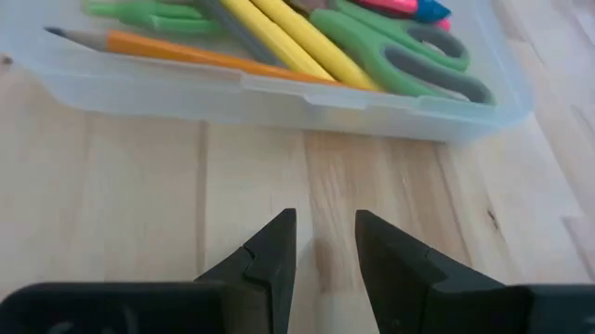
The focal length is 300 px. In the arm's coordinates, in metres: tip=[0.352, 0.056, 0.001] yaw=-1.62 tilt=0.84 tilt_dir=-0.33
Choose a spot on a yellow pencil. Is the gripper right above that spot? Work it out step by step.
Yellow pencil: at (297, 37)
Where the gripper would land: (309, 233)
Offset right in the picture ≈ -0.010 m
Offset up in the picture ≈ 0.090 m
Picture right, in the arm's axes = (cos(yaw), sin(yaw)) = (cos(-1.62), sin(-1.62)) = (-0.049, -0.999)
Picture up, in the arm's axes = (-sin(yaw), cos(yaw)) = (0.999, -0.049)
Move = offset right × picture right + offset up × picture up = -0.010 × (-0.049, -0.999) + 0.090 × (0.999, -0.049) = (0.090, 0.006) m
Target = tip + move = (0.352, 0.056) + (0.090, 0.006) = (0.442, 0.062) m
Distance to move = √(0.090² + 0.006²) = 0.090 m
Lined up (within 0.02 m)? 0.090 ≥ 0.02, so no
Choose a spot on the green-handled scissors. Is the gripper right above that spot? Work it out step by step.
Green-handled scissors: at (408, 51)
Where the gripper would land: (309, 233)
Offset right in the picture ≈ 0.047 m
Offset up in the picture ≈ 0.093 m
Picture right, in the arm's axes = (cos(yaw), sin(yaw)) = (cos(-1.62), sin(-1.62)) = (-0.049, -0.999)
Picture up, in the arm's axes = (-sin(yaw), cos(yaw)) = (0.999, -0.049)
Move = offset right × picture right + offset up × picture up = 0.047 × (-0.049, -0.999) + 0.093 × (0.999, -0.049) = (0.091, -0.052) m
Target = tip + move = (0.352, 0.056) + (0.091, -0.052) = (0.443, 0.004) m
Distance to move = √(0.091² + (-0.052)²) = 0.105 m
Lined up (within 0.02 m)? 0.105 ≥ 0.02, so no
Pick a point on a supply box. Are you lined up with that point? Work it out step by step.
Supply box: at (278, 93)
Where the gripper would land: (309, 233)
Offset right in the picture ≈ -0.022 m
Offset up in the picture ≈ 0.043 m
Picture right, in the arm's axes = (cos(yaw), sin(yaw)) = (cos(-1.62), sin(-1.62)) = (-0.049, -0.999)
Picture up, in the arm's axes = (-sin(yaw), cos(yaw)) = (0.999, -0.049)
Move = offset right × picture right + offset up × picture up = -0.022 × (-0.049, -0.999) + 0.043 × (0.999, -0.049) = (0.044, 0.020) m
Target = tip + move = (0.352, 0.056) + (0.044, 0.020) = (0.396, 0.076) m
Distance to move = √(0.044² + 0.020²) = 0.048 m
Lined up (within 0.02 m)? 0.048 ≥ 0.02, so no
